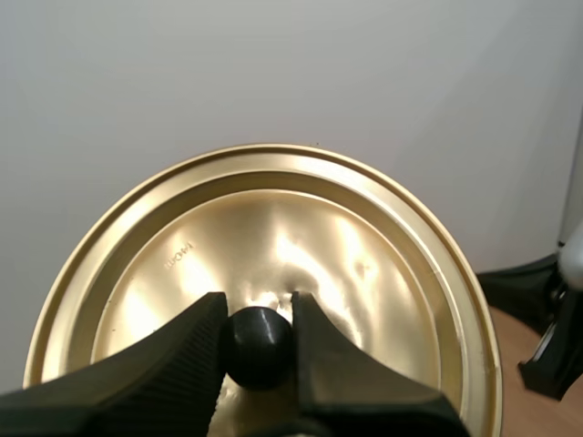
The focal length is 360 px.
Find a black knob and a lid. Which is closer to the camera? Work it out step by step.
Black knob: pixel (256, 340), depth ≈ 11.4 cm
Lid: pixel (258, 223), depth ≈ 16.0 cm
Comparison: 11.4 < 16.0
Closer to the camera: black knob
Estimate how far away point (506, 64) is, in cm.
50.7
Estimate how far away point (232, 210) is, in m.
0.162
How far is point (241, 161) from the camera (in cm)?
16.1
